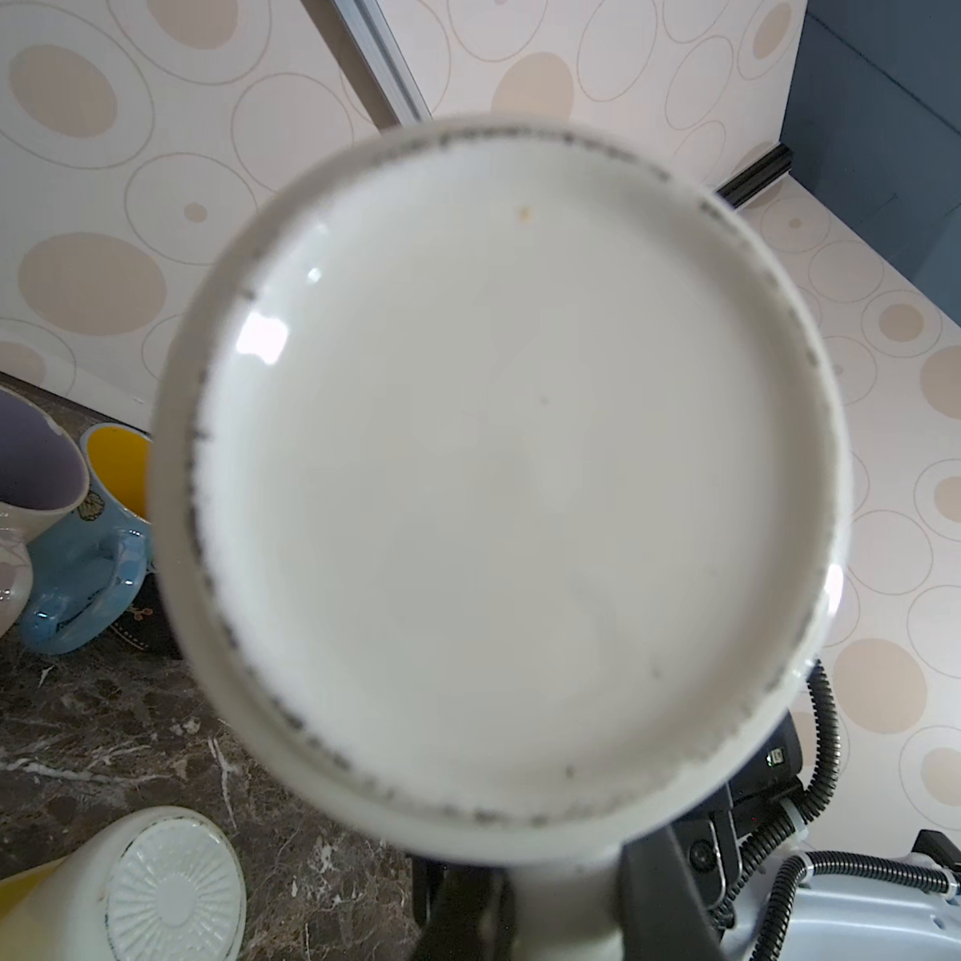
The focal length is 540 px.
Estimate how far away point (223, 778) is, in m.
0.434
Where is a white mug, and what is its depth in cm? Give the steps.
Location: (498, 478)
Edges: (290, 787), (708, 191)
Apparent size = √((708 − 290)² + (787 − 191)²) = 728 px
Physical size ≈ 7.2 cm
Distance = focal length × physical size ÷ apparent size = 540 × 7.2 ÷ 728 = 5.3 cm
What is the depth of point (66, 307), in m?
0.491
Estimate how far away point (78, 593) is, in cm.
34.3
